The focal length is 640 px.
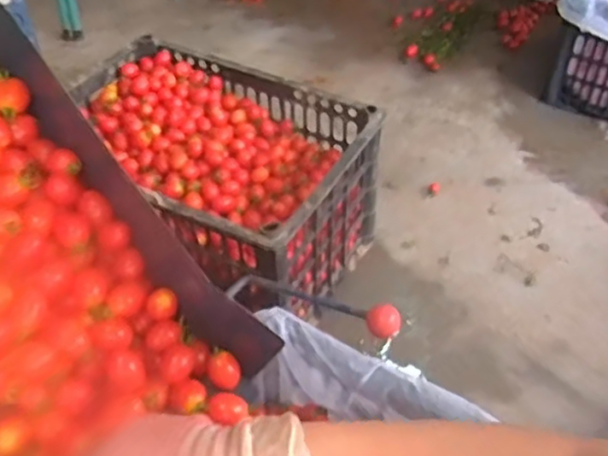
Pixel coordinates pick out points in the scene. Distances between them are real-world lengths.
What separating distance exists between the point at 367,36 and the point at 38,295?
4.292 ft

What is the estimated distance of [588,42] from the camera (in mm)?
1362

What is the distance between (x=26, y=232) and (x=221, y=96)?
62.9cm

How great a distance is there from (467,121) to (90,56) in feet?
3.004

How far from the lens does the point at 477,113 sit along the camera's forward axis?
145.6cm

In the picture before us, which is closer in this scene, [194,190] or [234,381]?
[234,381]

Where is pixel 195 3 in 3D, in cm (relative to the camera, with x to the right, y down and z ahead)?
(-29.1, -62.4, 181.9)

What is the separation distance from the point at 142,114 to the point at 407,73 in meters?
0.745

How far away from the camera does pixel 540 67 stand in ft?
4.815

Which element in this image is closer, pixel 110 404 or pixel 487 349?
pixel 110 404

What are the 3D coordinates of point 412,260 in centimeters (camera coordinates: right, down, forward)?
(20.0, 5.8, 114.5)

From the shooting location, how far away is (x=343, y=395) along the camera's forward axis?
712mm

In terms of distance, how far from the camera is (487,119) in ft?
4.680

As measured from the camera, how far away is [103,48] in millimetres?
1667

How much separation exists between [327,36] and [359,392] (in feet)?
3.964

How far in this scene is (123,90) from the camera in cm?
109.4

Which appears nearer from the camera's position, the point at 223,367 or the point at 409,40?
the point at 223,367

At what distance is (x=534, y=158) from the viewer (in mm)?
1321

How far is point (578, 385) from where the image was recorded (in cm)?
97.4

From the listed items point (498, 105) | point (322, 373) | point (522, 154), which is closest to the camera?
point (322, 373)

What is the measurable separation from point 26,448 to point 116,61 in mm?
785

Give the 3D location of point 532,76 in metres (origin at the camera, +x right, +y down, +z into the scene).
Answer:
(0.561, -0.373, 1.490)

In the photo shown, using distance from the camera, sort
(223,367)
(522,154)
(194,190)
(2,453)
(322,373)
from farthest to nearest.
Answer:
(522,154), (194,190), (322,373), (223,367), (2,453)
